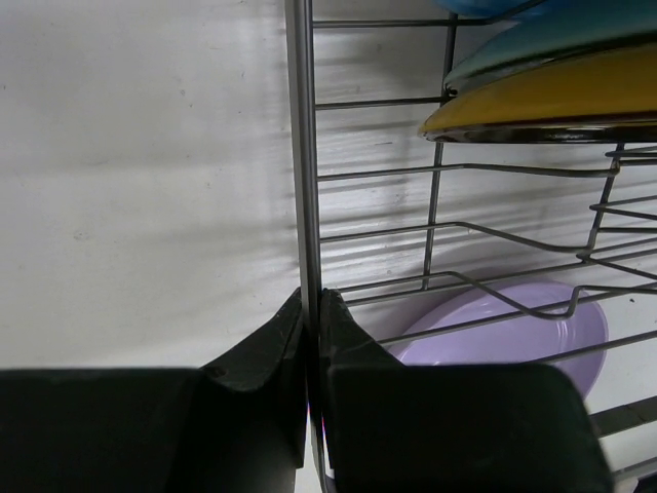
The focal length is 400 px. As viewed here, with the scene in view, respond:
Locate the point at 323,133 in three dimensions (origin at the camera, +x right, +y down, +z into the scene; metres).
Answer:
(-0.004, -0.056, 0.188)

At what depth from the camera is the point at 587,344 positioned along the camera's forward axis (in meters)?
0.30

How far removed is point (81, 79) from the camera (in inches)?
5.98

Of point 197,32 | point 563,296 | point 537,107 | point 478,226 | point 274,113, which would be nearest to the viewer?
point 537,107

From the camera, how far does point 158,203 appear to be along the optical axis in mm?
183

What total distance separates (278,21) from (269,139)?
0.156ft

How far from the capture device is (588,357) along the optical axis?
308 millimetres

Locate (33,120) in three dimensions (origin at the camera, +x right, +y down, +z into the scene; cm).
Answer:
(-11.6, -5.1, 15.4)

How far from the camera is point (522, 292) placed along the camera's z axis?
0.26 meters

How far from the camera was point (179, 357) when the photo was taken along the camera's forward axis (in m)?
0.23

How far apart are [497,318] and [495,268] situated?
1.27 inches

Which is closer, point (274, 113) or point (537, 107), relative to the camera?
point (537, 107)

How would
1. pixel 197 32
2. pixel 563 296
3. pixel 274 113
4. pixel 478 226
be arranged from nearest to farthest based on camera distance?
pixel 197 32
pixel 274 113
pixel 478 226
pixel 563 296

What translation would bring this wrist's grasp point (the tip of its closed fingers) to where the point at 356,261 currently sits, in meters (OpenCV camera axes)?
(0.020, -0.011, 0.079)

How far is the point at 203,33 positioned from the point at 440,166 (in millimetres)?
127

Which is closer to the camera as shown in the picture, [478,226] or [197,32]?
[197,32]

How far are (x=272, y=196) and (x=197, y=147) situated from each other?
4.1 cm

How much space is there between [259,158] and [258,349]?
11.8 centimetres

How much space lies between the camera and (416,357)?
271 mm

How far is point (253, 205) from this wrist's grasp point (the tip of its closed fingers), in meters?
0.07

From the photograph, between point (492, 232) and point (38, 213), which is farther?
point (492, 232)

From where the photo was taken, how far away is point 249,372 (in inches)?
2.91

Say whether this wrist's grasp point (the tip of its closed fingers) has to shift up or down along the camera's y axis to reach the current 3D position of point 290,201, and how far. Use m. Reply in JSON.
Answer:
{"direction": "up", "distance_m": 0.041}

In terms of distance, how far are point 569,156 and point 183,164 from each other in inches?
8.29

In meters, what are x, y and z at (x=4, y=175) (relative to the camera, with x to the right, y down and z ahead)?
(-0.132, -0.031, 0.160)

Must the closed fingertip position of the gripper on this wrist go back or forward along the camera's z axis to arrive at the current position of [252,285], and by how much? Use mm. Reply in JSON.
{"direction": "forward", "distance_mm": 68}

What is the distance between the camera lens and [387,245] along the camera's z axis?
0.752 feet
